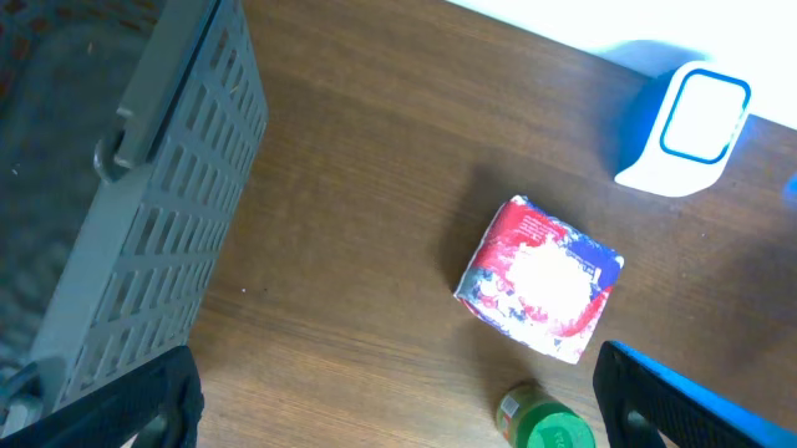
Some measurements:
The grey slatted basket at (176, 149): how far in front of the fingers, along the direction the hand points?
approximately 13.3 cm
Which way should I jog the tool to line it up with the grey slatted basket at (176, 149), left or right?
left
